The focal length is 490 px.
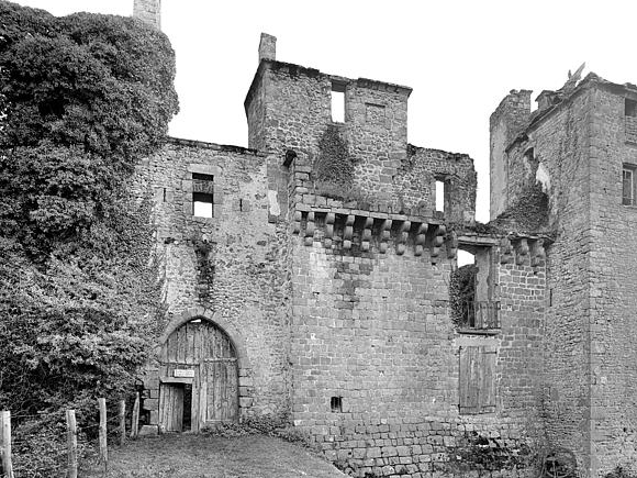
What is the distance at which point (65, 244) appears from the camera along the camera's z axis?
11204mm

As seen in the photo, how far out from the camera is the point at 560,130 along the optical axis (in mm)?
15155

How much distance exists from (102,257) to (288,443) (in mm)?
6313

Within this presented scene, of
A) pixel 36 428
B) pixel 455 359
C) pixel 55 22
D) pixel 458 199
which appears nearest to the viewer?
pixel 36 428

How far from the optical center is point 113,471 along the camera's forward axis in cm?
830

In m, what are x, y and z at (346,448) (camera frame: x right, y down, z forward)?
(0.70, 5.30, 12.46)

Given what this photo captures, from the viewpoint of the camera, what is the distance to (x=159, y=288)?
12538 mm

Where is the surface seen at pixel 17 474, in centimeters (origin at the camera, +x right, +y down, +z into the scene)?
(-422, 329, 680)

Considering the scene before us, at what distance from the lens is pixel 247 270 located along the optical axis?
529 inches

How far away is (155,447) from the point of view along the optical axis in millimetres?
10702

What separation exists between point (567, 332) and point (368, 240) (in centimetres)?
629

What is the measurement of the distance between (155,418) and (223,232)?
5006 millimetres

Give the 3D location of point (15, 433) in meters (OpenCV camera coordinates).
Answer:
(-5.11, 3.28, 8.22)

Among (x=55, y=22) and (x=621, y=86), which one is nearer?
(x=55, y=22)

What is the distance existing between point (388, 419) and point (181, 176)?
8481 mm

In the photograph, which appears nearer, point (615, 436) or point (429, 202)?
point (615, 436)

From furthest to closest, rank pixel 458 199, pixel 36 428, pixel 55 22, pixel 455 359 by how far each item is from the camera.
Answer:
pixel 458 199 → pixel 455 359 → pixel 55 22 → pixel 36 428

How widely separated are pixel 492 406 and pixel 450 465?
2.10m

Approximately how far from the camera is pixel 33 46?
1135 centimetres

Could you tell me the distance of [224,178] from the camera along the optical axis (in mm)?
13620

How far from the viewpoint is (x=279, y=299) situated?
13.5 meters

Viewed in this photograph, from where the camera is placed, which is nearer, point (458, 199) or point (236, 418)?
point (236, 418)

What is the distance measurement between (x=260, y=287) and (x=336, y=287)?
208cm
